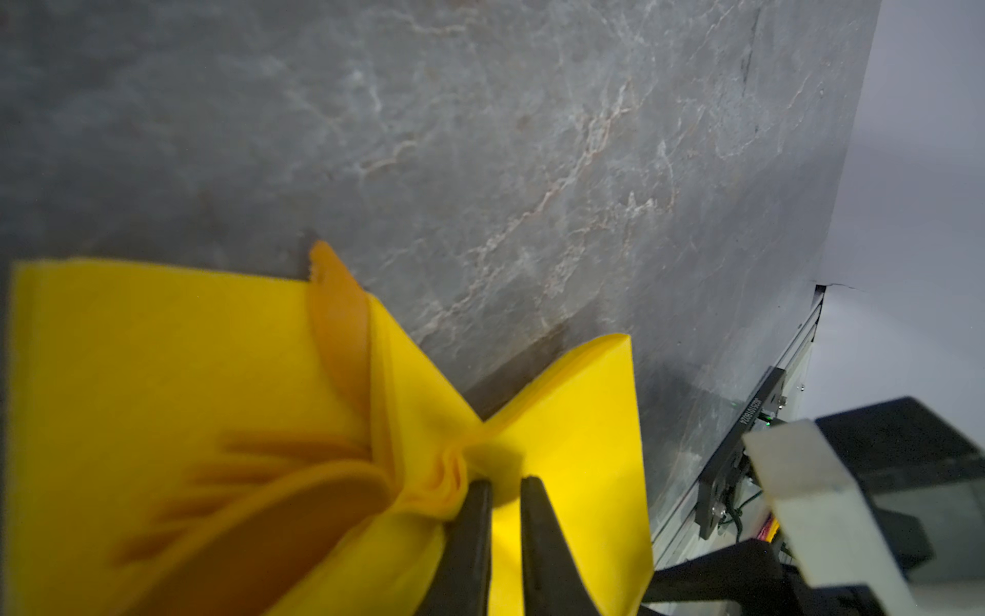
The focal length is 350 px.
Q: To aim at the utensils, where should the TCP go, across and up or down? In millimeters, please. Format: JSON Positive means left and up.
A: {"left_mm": 30, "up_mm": 55}
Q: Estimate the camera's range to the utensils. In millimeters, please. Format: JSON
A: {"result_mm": 66}
